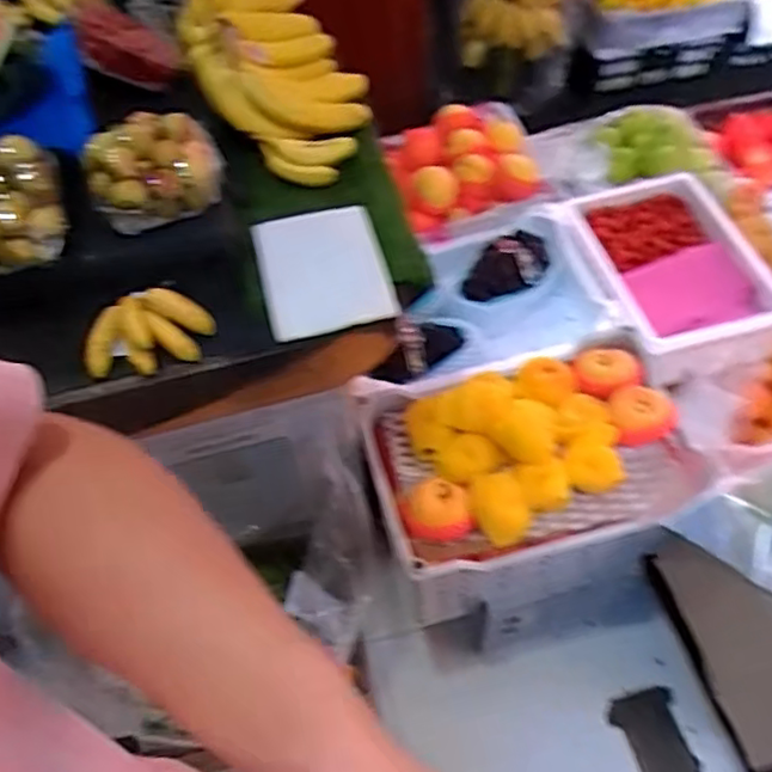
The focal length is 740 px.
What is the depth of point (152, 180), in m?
0.842
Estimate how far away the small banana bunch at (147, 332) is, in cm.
86.3
